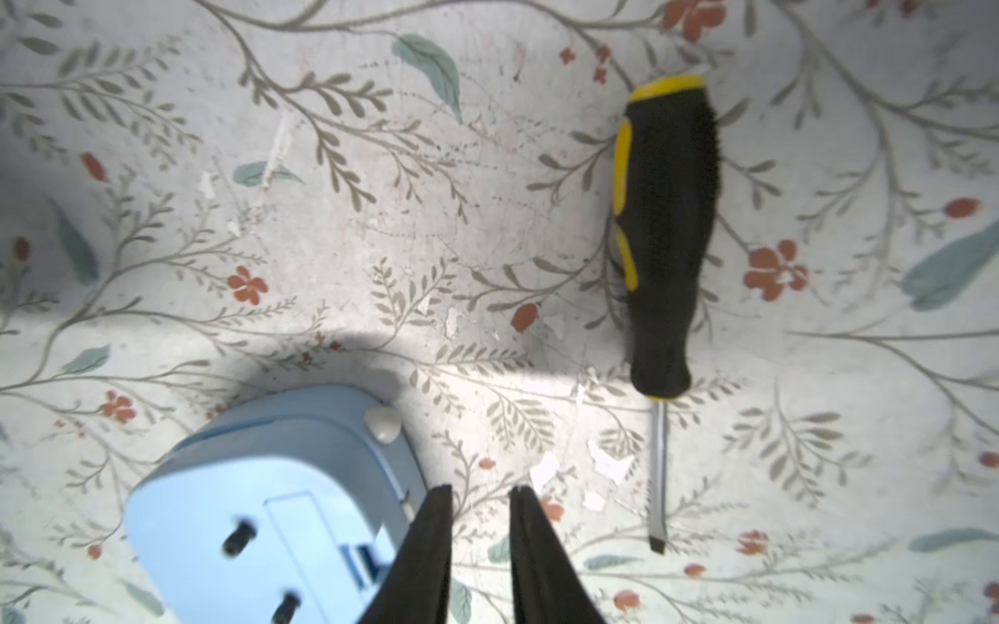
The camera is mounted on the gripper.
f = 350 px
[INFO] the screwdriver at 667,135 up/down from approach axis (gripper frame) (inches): up 3.3
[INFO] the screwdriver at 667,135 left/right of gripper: right
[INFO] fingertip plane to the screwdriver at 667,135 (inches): 1.2
